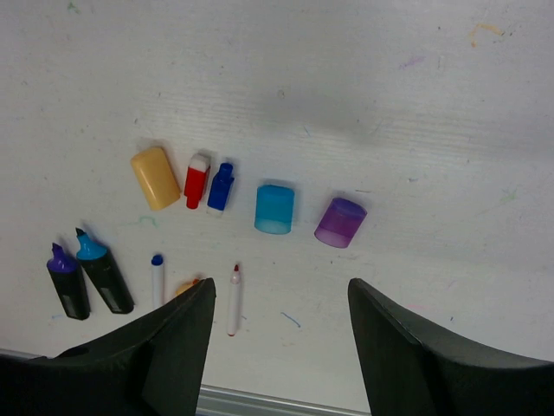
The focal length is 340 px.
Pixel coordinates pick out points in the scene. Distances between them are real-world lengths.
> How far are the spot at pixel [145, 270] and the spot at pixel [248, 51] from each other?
8.2 in
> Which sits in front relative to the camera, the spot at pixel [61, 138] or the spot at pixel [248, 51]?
the spot at pixel [248, 51]
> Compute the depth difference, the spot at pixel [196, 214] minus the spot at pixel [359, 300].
5.2 in
